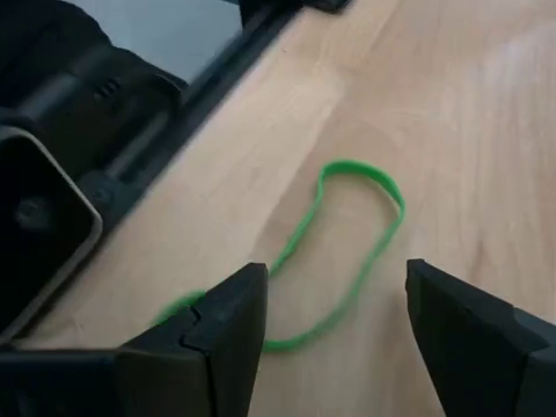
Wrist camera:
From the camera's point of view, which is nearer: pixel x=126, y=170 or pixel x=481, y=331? pixel x=481, y=331
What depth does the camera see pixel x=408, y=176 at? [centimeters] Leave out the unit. 13.7
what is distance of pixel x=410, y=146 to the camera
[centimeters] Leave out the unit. 14.5
